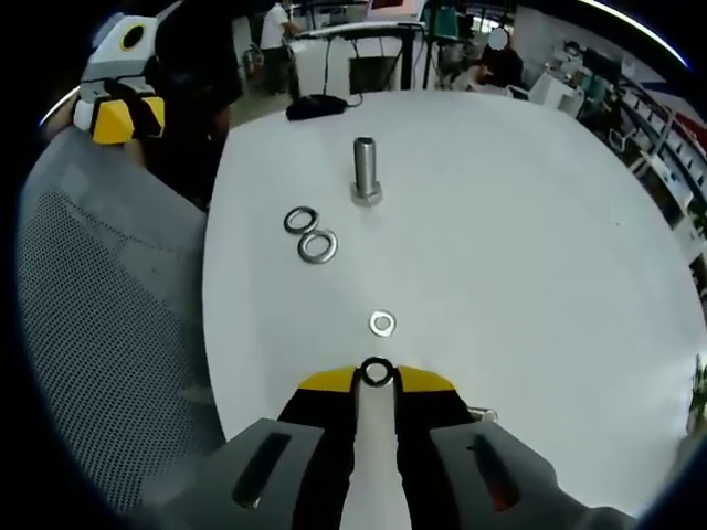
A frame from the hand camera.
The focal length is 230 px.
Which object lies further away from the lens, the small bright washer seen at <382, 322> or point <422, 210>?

point <422, 210>

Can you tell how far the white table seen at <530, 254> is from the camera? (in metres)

0.201

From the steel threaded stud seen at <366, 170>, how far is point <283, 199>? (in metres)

0.103

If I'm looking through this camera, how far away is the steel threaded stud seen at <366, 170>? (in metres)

0.200

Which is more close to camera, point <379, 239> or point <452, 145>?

point <379, 239>

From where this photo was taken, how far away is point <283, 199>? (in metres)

0.243

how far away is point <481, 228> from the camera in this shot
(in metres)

0.218

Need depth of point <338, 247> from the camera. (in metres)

0.208

